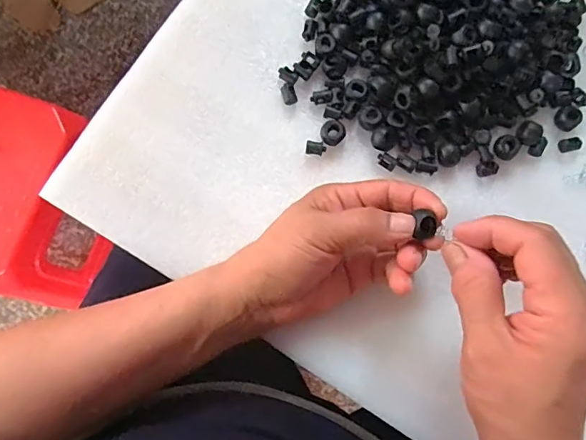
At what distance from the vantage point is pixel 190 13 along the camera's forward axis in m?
0.341

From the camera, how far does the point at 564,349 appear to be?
0.622ft

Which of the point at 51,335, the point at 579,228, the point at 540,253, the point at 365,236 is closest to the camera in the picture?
the point at 540,253

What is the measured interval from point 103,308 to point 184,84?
16.4 centimetres

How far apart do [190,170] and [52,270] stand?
16.18 inches

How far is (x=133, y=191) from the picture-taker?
32.9 centimetres

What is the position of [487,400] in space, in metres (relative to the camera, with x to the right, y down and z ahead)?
(0.090, 0.084, 0.210)

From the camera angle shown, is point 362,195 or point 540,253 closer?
point 540,253

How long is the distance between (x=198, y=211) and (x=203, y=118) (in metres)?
0.068

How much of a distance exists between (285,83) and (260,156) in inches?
2.22

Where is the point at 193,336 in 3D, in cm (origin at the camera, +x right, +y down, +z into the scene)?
(-6.1, 7.2, 28.4)

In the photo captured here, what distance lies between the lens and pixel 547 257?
0.659 ft

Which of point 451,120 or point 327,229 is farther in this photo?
point 451,120

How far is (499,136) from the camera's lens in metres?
0.323

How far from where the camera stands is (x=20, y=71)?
0.949 metres

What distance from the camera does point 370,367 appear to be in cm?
30.7

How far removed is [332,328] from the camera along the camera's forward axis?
0.310 meters

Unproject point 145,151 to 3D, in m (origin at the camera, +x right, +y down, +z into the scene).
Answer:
(-0.104, -0.048, 0.329)

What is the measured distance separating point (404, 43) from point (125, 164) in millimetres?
213

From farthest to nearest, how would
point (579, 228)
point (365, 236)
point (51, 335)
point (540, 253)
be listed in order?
1. point (579, 228)
2. point (51, 335)
3. point (365, 236)
4. point (540, 253)

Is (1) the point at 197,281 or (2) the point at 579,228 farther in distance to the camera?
(2) the point at 579,228

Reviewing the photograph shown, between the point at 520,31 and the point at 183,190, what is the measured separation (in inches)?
10.26

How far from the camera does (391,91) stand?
12.71 inches
